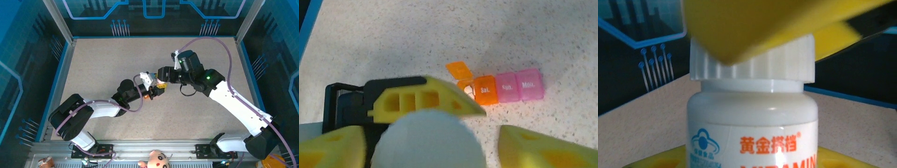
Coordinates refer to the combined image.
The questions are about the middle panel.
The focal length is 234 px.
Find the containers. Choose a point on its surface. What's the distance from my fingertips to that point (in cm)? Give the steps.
Where the fingertips would meet: pixel (430, 138), depth ≈ 9.3 cm
Containers: pixel (507, 86), depth ≈ 30.9 cm
Forward = object depth − fingertip depth = 30.9 − 9.3 = 21.6 cm
Right of the fingertips ≈ 10.5 cm
Down from the fingertips ≈ 1.2 cm
Distance = √(forward² + right² + down²) = √(21.6² + 10.5² + 1.2²) = 24.0 cm
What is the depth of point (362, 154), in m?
0.09
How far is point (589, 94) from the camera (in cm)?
27.9
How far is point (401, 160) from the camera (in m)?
0.08
